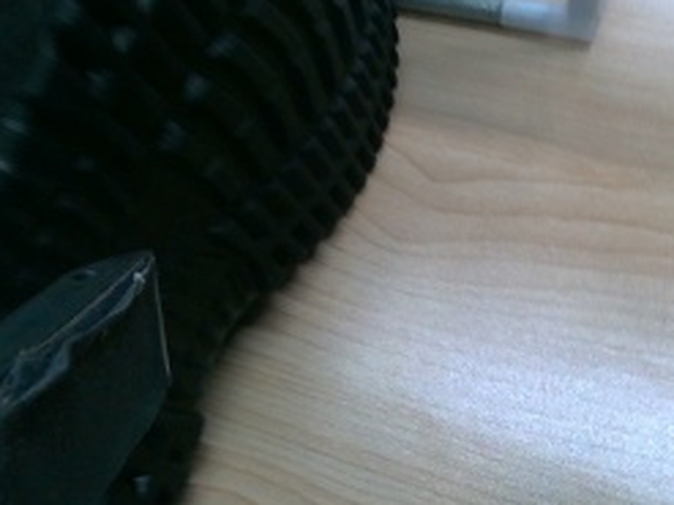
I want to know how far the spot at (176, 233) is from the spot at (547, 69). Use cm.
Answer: It comes to 14.9 cm.
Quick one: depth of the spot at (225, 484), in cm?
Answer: About 16.2 cm from the camera.
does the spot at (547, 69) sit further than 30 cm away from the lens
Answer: no
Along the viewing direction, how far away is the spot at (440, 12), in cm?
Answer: It's 23.6 cm away.
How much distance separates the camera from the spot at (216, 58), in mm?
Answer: I'd estimate 139 mm.
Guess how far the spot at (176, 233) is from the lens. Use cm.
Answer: I'd estimate 14.0 cm.
